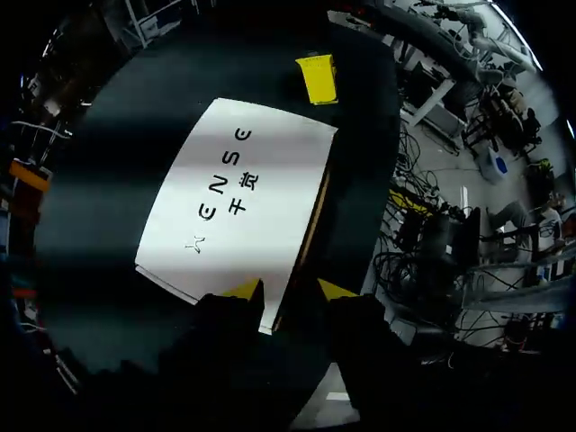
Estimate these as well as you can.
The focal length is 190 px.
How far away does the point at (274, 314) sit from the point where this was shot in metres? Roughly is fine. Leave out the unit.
0.13

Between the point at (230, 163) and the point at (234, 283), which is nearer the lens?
point at (234, 283)

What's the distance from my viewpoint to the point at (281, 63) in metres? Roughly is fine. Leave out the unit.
0.25

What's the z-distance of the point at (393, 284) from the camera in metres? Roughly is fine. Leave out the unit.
0.81

